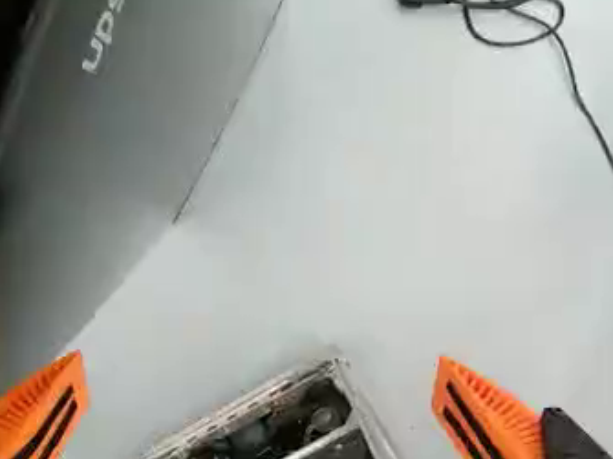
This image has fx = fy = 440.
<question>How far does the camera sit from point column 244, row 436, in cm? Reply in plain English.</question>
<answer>Estimated at 87.6 cm.</answer>
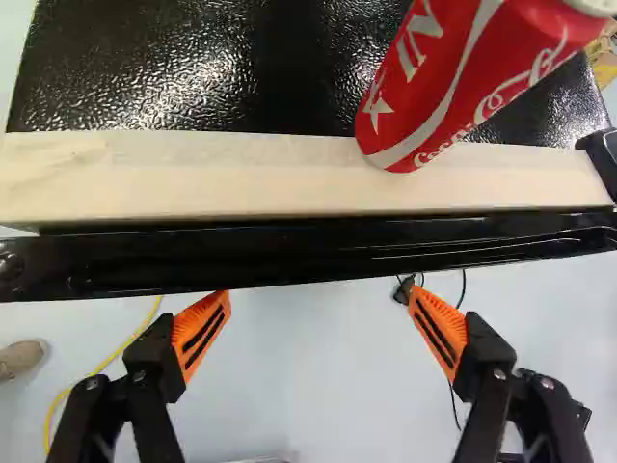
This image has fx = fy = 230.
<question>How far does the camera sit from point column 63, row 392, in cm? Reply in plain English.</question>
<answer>Estimated at 67.9 cm.</answer>
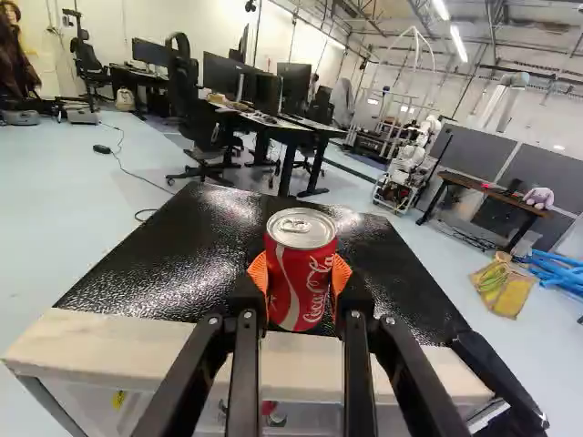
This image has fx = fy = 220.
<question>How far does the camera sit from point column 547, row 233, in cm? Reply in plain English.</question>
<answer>Estimated at 237.5 cm.</answer>
